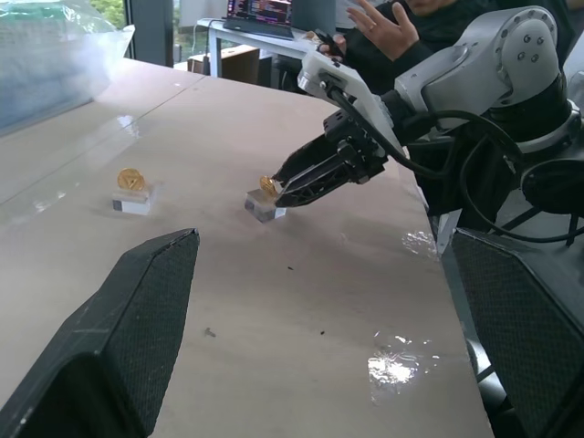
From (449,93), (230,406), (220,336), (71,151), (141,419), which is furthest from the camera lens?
(71,151)

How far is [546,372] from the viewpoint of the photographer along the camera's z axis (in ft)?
0.213

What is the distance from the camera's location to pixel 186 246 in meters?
0.092

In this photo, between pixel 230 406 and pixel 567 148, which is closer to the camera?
pixel 230 406

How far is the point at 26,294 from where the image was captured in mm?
223

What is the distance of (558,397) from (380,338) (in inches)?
7.24

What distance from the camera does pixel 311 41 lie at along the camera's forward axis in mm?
1461

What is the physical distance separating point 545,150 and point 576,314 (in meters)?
0.296

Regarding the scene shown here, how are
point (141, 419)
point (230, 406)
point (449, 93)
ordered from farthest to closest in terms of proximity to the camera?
point (449, 93)
point (230, 406)
point (141, 419)

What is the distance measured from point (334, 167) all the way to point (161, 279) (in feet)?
0.744

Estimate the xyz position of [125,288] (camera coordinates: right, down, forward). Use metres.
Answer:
(-0.031, 0.013, 0.067)

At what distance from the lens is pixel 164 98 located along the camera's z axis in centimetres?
56.8

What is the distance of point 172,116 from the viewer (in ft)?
1.679

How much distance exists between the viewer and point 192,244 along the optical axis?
9.5cm

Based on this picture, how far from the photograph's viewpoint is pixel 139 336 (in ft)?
0.217

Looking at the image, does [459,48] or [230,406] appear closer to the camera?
[230,406]

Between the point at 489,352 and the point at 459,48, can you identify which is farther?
the point at 459,48

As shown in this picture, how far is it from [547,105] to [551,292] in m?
0.276

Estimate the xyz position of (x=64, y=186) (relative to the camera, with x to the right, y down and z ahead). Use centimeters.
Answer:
(-21.1, -3.2, 33.2)

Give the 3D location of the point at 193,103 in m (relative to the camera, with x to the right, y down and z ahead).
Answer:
(-0.153, -0.185, 0.566)

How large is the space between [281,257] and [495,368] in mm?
221

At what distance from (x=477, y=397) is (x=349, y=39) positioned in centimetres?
102.1

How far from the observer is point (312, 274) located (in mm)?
283
